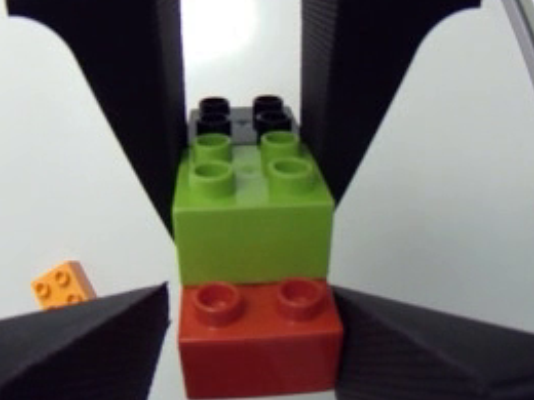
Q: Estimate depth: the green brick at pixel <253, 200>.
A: around 0.091 metres
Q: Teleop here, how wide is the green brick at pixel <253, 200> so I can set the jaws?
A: around 0.031 metres
